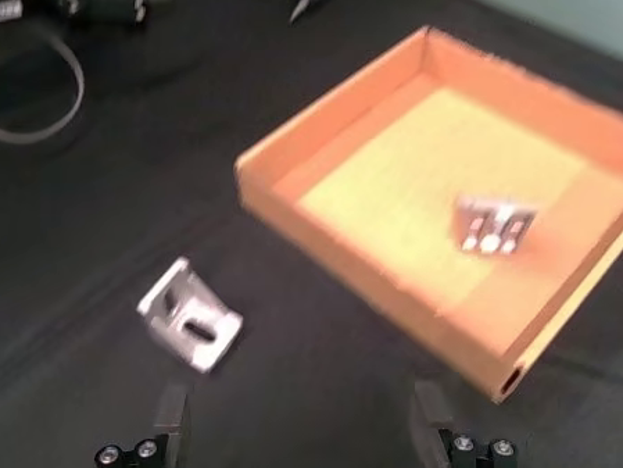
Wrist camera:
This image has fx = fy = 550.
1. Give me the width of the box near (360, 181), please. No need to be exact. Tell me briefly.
Around 0.20 meters, I'd say.
